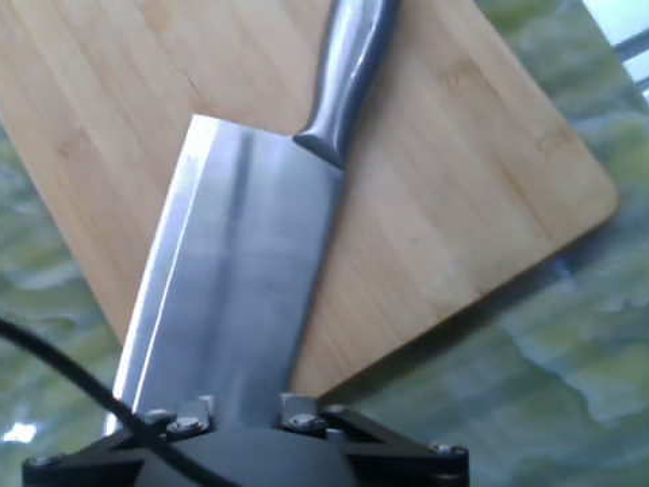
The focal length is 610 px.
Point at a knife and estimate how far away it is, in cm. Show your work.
Position in the image: (215, 330)
Opposite edges: (173, 178), (329, 224)
Size in the image = √((329 - 173)² + (224 - 178)²) = 163 px
Physical size ≈ 8.2 cm
Distance = focal length × physical size / size in the image = 610 × 8.2 / 163 = 30.7 cm
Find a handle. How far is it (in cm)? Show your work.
Position in the image: (358, 34)
Opposite edges: (318, 69), (371, 84)
Size in the image = √((371 - 318)² + (84 - 69)²) = 55 px
Physical size ≈ 2.7 cm
Distance = focal length × physical size / size in the image = 610 × 2.7 / 55 = 29.9 cm
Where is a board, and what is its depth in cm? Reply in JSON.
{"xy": [479, 187], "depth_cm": 28.6}
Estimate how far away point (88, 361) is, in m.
0.322
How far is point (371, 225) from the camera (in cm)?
29.1
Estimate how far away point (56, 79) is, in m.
0.328
